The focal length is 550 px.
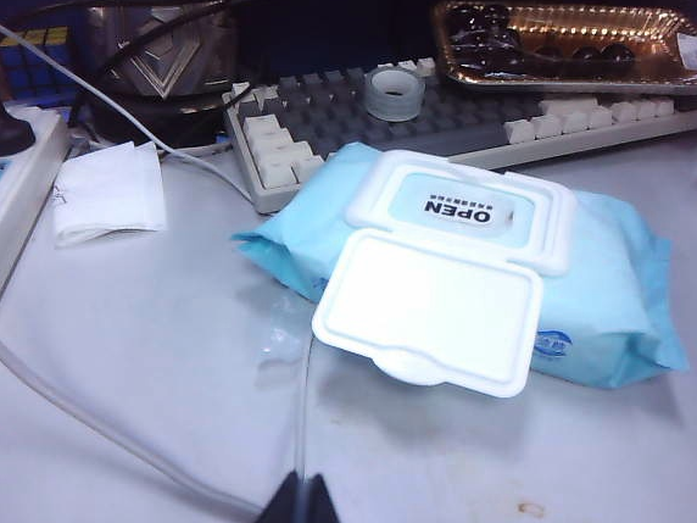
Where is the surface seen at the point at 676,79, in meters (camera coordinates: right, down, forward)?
(0.230, -0.127, 0.385)

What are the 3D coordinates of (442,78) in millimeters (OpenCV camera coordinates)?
(67, -130, 393)

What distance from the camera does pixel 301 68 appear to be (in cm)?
50.7

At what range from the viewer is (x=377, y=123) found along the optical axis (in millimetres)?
359

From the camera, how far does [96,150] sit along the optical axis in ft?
1.28

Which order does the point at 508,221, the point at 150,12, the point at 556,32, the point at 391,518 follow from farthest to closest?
1. the point at 556,32
2. the point at 150,12
3. the point at 508,221
4. the point at 391,518

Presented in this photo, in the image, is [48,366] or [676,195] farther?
[676,195]

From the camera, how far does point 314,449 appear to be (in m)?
0.23

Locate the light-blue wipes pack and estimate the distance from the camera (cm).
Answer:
[472,272], 23.9 cm

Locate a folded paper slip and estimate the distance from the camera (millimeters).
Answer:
[110,192], 352 millimeters

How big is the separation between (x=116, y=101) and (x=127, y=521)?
0.27m

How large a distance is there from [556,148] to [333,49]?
0.24m

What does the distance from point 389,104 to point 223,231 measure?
5.22 inches

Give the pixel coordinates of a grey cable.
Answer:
(71, 411)

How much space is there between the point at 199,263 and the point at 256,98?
130 mm

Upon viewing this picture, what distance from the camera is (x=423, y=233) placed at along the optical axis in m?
0.25

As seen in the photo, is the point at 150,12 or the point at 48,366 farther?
the point at 150,12

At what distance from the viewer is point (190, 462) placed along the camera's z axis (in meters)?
0.23

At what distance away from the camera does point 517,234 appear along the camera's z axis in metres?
0.25

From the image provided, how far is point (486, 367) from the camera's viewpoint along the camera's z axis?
0.21 metres
